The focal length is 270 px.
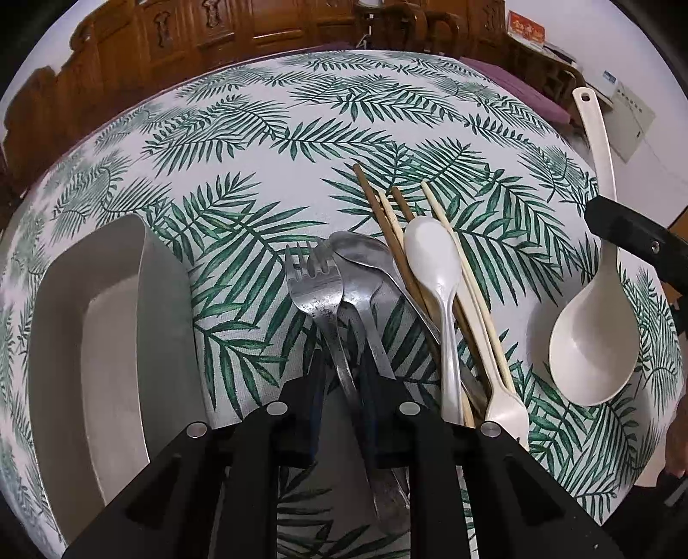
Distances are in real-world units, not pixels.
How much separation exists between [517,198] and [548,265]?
6.9cm

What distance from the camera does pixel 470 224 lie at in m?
0.169

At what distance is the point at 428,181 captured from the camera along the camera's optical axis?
18.7cm

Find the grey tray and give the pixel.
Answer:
(107,323)

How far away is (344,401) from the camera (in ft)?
0.398

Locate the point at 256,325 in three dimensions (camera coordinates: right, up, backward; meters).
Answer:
(-0.048, -0.018, -0.138)

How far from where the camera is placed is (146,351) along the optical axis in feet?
0.269

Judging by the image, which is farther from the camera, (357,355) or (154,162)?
(154,162)

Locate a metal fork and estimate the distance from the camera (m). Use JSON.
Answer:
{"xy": [316, 283], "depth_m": 0.137}

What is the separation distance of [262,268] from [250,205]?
0.184 ft

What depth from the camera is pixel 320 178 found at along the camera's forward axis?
0.610ft

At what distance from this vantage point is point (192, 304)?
14.2 centimetres

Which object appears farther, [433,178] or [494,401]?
[433,178]

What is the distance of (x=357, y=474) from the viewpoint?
0.105 meters

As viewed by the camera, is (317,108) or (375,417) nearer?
(375,417)

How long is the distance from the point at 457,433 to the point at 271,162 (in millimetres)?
221

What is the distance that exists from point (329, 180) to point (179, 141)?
0.680 feet

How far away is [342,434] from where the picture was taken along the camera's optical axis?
0.114m

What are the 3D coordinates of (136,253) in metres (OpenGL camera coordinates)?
(-0.131, 0.025, -0.129)
